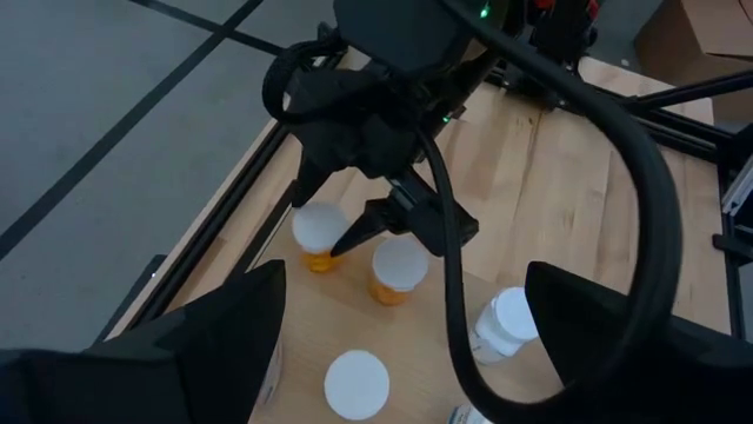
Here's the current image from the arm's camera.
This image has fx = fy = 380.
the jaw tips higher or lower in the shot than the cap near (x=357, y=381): Higher.
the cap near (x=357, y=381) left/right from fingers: Left: 26 mm.
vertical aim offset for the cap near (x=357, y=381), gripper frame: Down: 140 mm.
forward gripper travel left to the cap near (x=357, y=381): 109 mm.
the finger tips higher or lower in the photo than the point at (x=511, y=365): Higher.
